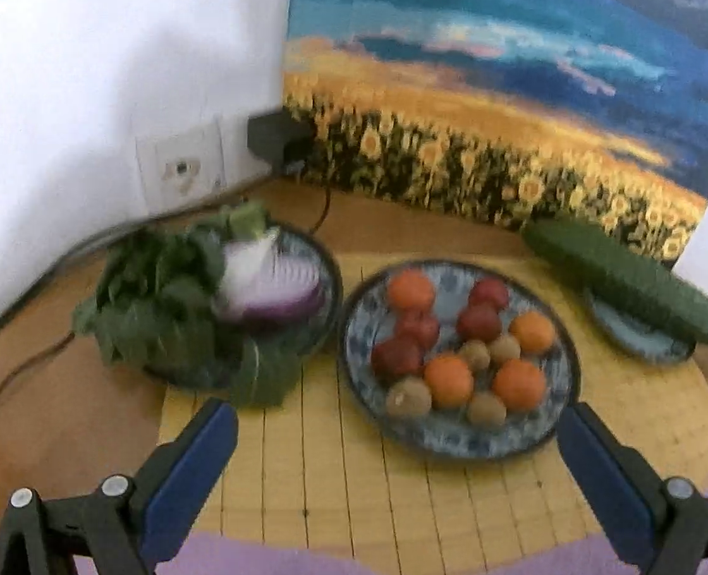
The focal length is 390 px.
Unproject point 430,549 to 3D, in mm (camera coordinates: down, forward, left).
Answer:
(142, 171, -38)

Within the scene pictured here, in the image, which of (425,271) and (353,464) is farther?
(425,271)

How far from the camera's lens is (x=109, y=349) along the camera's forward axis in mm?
200

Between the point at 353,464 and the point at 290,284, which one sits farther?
the point at 290,284

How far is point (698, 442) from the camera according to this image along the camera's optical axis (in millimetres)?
205

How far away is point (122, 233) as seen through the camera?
0.33 meters

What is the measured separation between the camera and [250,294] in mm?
225

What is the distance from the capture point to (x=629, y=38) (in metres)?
0.23

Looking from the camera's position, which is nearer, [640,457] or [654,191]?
[640,457]

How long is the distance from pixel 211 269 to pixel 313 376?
97 millimetres

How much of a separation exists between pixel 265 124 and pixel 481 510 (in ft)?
1.22

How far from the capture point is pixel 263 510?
18.4 cm

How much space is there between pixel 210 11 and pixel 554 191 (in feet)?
1.27

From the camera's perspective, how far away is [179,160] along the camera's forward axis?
34.0 cm

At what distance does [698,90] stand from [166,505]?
47.2 centimetres

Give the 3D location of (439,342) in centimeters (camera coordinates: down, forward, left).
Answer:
(4.0, 27.0, -6.0)

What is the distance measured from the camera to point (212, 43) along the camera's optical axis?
295mm

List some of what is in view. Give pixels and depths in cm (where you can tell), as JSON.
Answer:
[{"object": "veggie plate", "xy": [333, 272], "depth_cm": 29.5}, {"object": "small plate", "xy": [633, 342], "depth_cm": 27.9}, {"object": "fruit plate", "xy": [557, 405]}, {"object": "wooden table", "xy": [33, 430]}, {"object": "yellow grid mat", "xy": [349, 493], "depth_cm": 19.4}]
